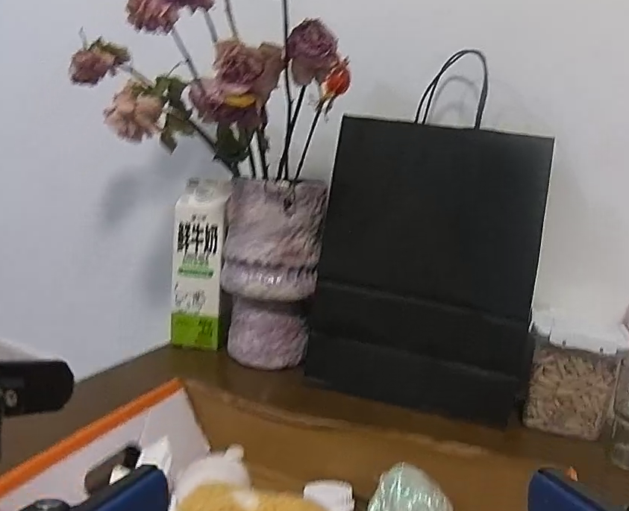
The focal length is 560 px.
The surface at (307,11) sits 0.758 meters from the camera.
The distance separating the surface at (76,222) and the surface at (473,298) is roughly 0.745 meters.
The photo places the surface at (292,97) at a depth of 0.643 meters.
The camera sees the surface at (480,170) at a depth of 0.579 meters.
